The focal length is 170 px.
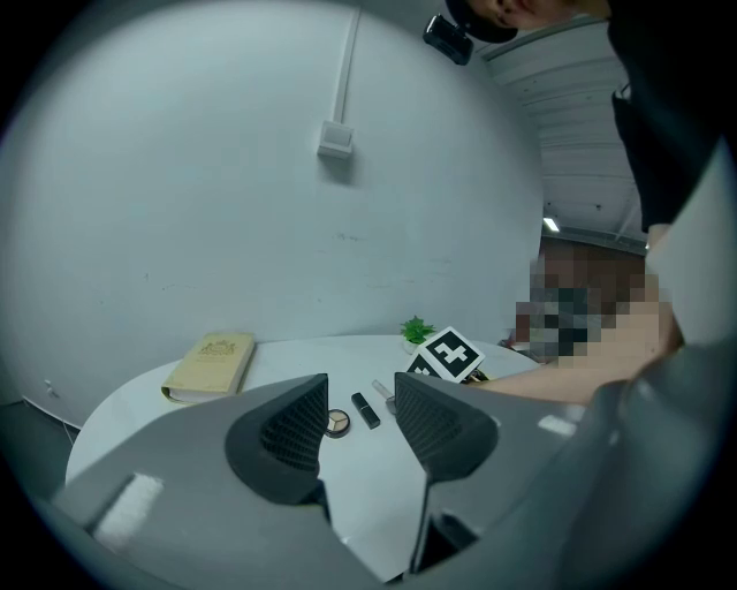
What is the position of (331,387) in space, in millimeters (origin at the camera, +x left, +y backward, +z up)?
(73, -351, -210)

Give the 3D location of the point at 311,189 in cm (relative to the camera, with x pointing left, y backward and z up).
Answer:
(14.2, -41.6, 27.8)

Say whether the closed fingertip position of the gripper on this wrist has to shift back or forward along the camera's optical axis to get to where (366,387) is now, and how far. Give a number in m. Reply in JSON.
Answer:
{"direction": "forward", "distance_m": 0.250}

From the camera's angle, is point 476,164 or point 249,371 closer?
point 249,371

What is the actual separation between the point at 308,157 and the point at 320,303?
420mm

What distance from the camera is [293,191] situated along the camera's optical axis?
400mm

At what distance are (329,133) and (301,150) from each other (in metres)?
0.09

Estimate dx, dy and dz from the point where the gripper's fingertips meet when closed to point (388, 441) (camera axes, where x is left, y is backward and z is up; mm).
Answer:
(-33, -129, -200)

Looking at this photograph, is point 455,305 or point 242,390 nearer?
point 242,390

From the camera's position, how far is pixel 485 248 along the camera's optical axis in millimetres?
797

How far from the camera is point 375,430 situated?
260 millimetres

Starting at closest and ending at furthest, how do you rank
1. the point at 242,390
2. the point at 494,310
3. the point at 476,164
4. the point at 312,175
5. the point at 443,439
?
the point at 443,439
the point at 242,390
the point at 312,175
the point at 476,164
the point at 494,310

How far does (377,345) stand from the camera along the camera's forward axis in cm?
53.1

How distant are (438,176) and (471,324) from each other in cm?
81.5

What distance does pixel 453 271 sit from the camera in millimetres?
726

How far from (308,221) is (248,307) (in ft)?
0.95

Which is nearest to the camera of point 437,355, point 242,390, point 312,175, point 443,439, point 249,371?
point 443,439

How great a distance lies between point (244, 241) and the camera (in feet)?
1.27

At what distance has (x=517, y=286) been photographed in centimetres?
114.5

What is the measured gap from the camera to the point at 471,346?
197 mm

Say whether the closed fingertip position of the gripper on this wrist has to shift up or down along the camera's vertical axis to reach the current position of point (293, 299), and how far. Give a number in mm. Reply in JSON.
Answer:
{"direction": "up", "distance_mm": 35}

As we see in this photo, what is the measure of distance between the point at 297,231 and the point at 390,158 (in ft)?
1.24

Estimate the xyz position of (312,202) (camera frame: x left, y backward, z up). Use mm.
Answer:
(139, -428, 245)

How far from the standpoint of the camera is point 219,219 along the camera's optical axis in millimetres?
344

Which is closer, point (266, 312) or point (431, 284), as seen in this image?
point (266, 312)

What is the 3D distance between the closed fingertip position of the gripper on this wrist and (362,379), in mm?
313

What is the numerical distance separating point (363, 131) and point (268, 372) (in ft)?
2.36
